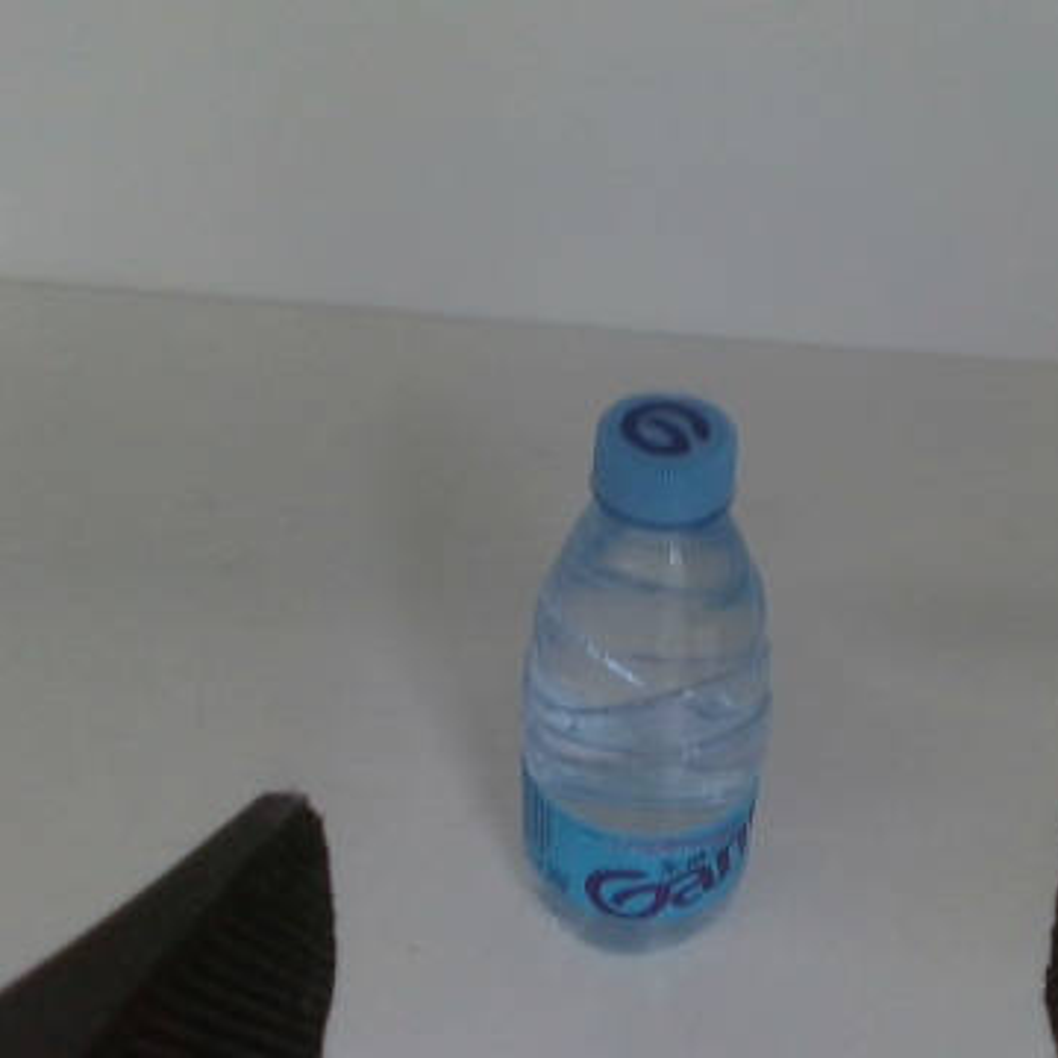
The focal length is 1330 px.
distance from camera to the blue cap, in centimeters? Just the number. 28.9
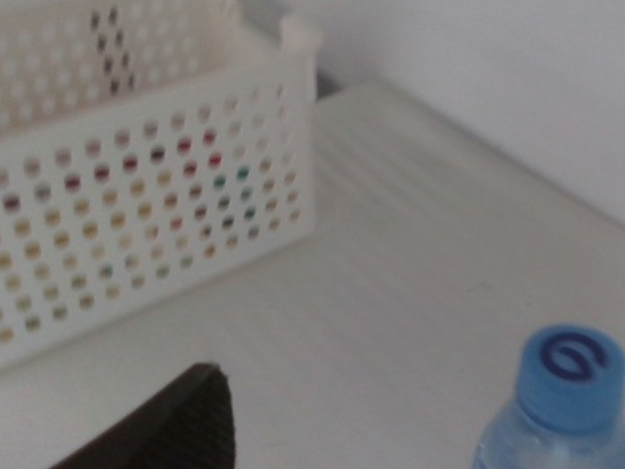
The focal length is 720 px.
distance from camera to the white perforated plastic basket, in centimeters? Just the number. 36.4
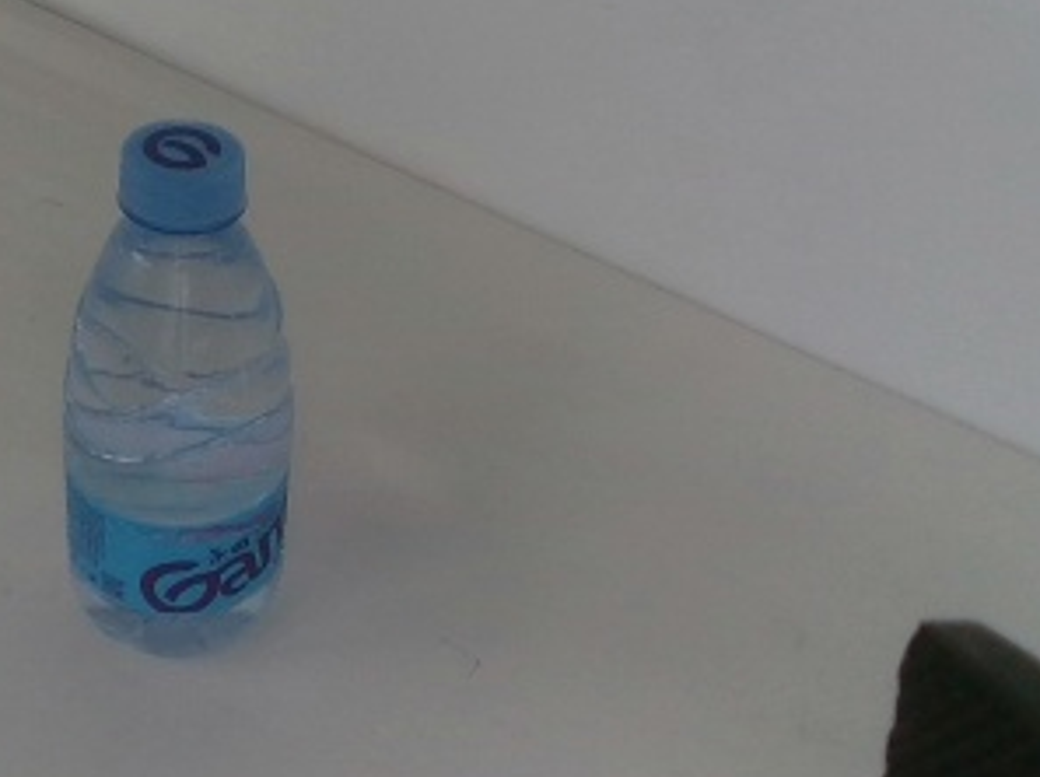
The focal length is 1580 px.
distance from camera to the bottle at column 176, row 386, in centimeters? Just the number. 41.3
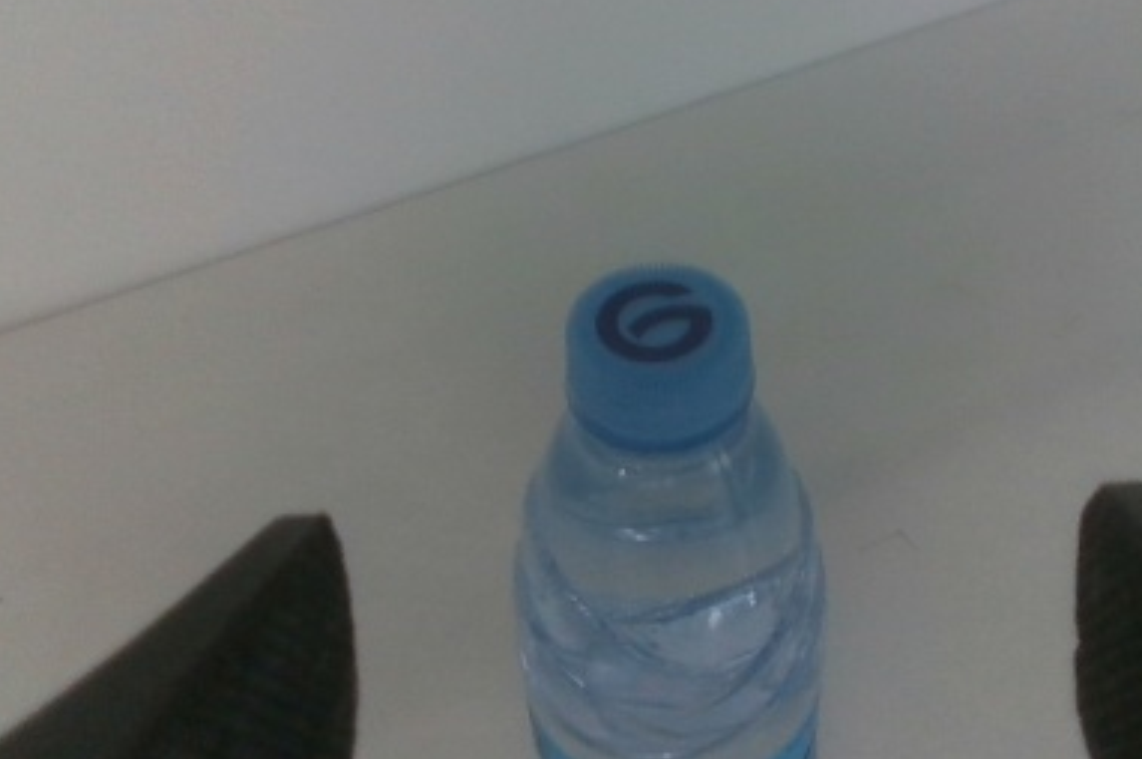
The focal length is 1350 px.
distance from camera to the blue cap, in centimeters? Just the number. 22.6
